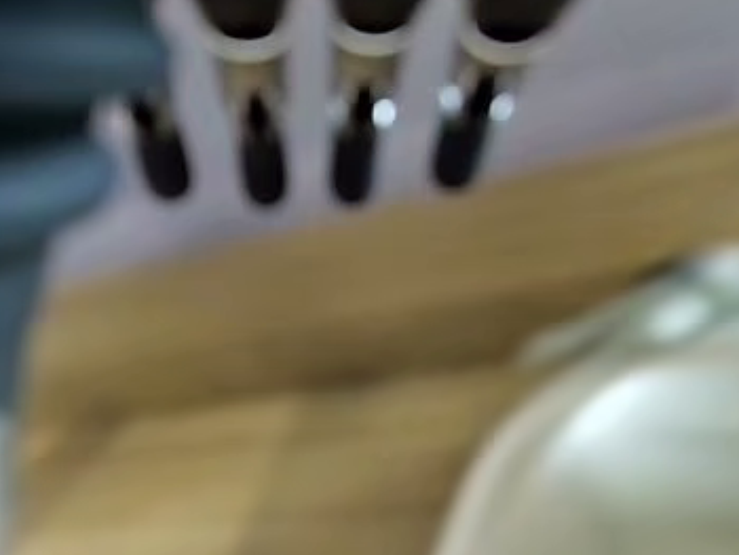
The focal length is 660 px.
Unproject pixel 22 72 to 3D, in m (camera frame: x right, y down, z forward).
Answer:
(-0.028, -0.016, 0.053)

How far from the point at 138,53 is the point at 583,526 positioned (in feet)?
0.577

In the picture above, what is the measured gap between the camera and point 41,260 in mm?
65

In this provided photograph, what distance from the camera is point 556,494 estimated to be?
193 millimetres

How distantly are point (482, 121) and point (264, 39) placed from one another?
0.168ft

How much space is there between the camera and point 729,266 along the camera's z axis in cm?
23.0

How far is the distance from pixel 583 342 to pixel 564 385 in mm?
60

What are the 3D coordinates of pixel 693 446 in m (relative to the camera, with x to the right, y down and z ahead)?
(0.090, 0.047, 0.188)

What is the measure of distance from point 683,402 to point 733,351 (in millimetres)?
19

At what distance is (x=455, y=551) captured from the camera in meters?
0.196

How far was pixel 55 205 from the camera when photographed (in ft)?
0.199

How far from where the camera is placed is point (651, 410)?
193 millimetres

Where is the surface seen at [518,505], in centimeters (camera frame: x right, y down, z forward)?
(4.4, 6.7, 19.4)

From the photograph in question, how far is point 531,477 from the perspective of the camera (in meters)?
0.197

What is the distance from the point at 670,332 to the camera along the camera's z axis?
20.6cm

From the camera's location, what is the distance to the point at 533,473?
0.646 feet
